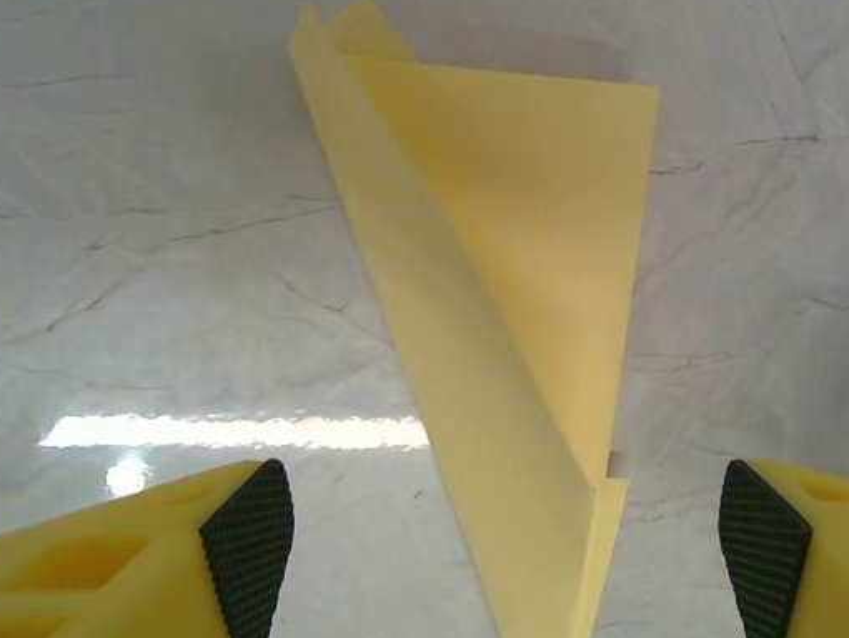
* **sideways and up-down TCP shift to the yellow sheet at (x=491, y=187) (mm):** left: 2, then up: 19
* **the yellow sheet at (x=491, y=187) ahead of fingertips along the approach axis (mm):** 71
